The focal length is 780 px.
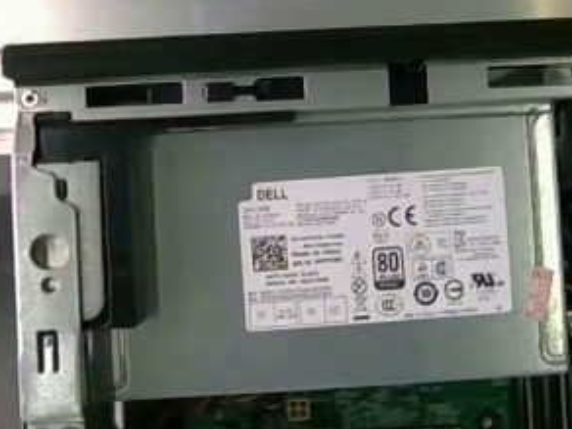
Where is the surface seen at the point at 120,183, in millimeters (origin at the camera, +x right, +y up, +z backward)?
(-45, 9, -210)

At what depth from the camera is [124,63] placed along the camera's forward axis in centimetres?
20.9

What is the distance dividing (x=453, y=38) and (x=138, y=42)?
87 mm

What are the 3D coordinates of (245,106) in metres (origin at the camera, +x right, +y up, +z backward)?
(-0.011, 0.030, -0.212)

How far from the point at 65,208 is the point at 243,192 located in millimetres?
49

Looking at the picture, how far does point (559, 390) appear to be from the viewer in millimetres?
366

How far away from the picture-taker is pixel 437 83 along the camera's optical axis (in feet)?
0.70

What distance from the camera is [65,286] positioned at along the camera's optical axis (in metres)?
0.21

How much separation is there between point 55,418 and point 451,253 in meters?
0.12

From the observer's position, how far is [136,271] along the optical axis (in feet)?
0.70

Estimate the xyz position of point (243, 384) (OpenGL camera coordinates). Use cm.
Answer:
(-1.2, -4.8, -22.5)

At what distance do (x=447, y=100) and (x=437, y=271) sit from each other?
4.9 cm

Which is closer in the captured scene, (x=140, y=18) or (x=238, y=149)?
(x=238, y=149)

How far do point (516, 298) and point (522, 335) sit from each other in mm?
11

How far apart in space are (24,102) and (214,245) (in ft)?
0.22

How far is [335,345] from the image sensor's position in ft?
0.74

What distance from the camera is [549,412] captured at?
367 millimetres

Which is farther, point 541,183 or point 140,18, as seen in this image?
point 140,18

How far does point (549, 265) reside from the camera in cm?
22.5

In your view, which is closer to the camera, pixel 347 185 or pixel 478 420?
pixel 347 185

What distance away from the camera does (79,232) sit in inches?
8.23
